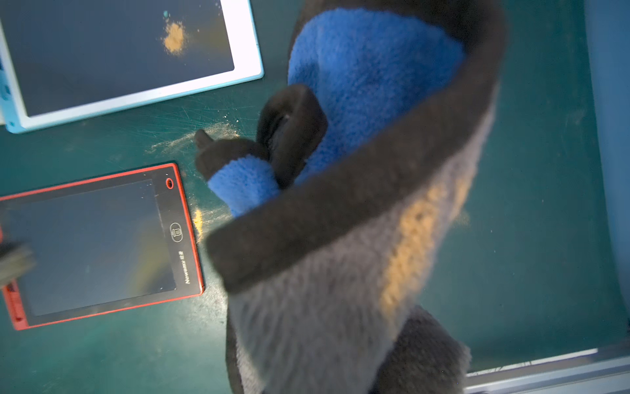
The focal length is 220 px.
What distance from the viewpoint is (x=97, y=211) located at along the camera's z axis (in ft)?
0.812

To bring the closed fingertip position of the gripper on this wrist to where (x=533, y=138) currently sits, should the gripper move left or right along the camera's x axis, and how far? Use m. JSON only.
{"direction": "right", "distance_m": 0.251}

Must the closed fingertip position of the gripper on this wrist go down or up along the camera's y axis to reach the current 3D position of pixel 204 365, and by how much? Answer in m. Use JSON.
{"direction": "down", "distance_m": 0.148}

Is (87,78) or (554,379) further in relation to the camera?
(554,379)

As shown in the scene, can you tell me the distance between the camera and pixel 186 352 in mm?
262

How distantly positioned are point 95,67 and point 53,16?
62 mm

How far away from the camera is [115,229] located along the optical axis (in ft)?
0.818

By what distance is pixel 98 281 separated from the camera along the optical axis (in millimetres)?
253

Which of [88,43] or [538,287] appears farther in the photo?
[538,287]

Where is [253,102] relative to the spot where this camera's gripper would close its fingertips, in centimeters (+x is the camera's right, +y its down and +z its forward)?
(-6.8, -13.8, 14.8)

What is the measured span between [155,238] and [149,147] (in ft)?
0.311

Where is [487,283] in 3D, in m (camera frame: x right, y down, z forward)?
(0.205, 0.106, 0.263)

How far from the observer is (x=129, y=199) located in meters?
0.247

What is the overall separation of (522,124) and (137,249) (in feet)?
1.509

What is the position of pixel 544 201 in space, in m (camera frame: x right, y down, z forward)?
(0.270, 0.016, 0.258)

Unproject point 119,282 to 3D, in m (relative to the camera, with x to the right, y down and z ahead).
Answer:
(-0.224, 0.102, 0.254)

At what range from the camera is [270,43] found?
240 mm

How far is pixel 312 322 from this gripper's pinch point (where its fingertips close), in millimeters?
46

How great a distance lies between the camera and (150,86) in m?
0.238

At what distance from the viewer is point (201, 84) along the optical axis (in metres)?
0.239

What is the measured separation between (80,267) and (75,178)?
0.095 m

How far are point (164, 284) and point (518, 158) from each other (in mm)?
430

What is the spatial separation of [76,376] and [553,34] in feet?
2.175

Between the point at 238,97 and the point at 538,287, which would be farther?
the point at 538,287

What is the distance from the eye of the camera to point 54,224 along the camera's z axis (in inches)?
9.75
